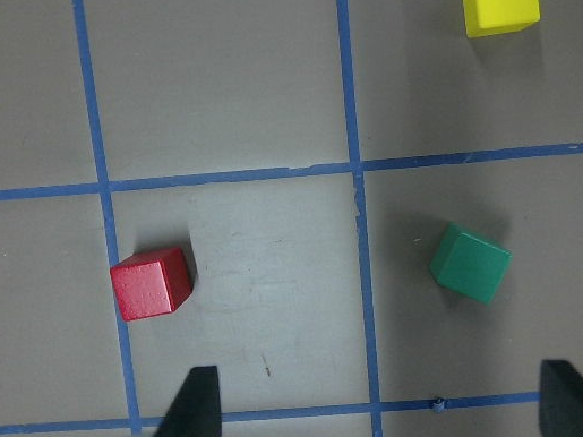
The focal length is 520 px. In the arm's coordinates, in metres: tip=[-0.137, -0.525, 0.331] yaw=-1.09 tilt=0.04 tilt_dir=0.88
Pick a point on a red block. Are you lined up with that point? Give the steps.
Red block: at (152, 283)
Spot straight below the gripper: (357, 221)
Offset right in the picture ≈ -0.177 m
Offset up in the picture ≈ -0.044 m
Picture right, in the arm's axes = (cos(yaw), sin(yaw)) = (cos(-1.09), sin(-1.09)) = (0.462, -0.887)
Picture up, in the arm's axes = (-sin(yaw), cos(yaw)) = (0.887, 0.462)
Move = offset right × picture right + offset up × picture up = -0.177 × (0.462, -0.887) + (-0.044) × (0.887, 0.462) = (-0.121, 0.137) m
New position = tip + move = (-0.137, -0.525) + (-0.121, 0.137) = (-0.258, -0.388) m
Distance to move = √((-0.121)² + 0.137²) = 0.183 m
Lined up (within 0.02 m)? 0.183 ≥ 0.02, so no
